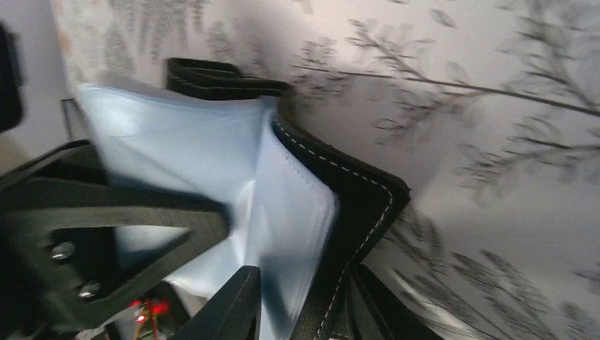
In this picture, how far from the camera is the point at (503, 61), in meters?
Maybe 0.065 m.
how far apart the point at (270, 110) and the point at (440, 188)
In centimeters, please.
5.8 cm or so.
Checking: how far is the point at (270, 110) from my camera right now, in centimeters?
10.2 cm or so.
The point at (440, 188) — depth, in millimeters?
Depth: 81 mm.
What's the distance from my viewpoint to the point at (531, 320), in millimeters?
It's 73 mm away.
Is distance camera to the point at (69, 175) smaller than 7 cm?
no
